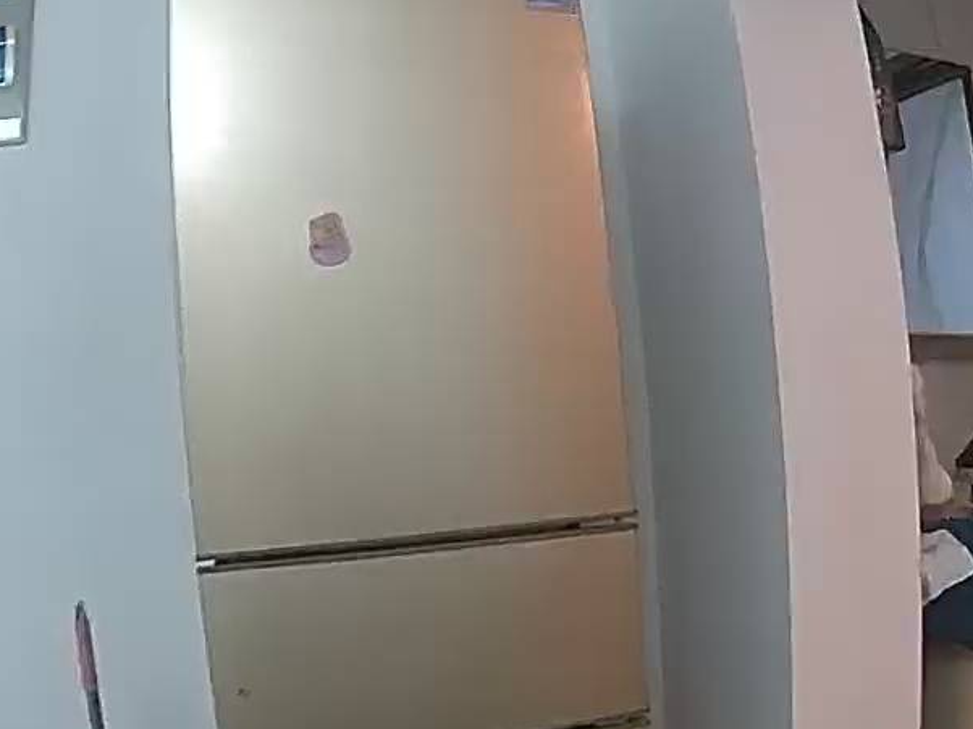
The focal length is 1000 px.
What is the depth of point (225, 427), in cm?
107.4
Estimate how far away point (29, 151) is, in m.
1.480
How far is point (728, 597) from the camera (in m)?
1.487
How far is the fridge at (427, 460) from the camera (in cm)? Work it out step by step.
Physical span ≈ 50.7 cm
Opposite edges: (190, 484), (626, 441)
Span in pixels = √((626 − 190)² + (484 − 441)²) = 438 px
Distance = focal length × physical span / span in pixels = 1000 × 50.7 / 438 = 115.8 cm
